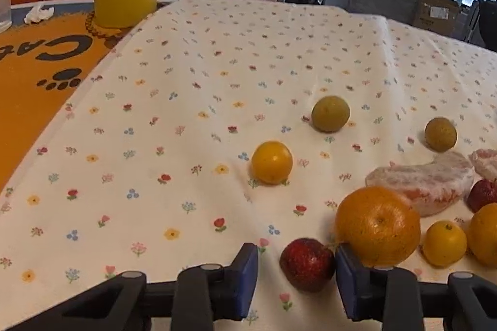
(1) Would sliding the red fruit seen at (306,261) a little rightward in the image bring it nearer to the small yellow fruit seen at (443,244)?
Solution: Yes.
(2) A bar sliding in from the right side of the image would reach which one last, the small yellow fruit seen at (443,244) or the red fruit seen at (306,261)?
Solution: The red fruit.
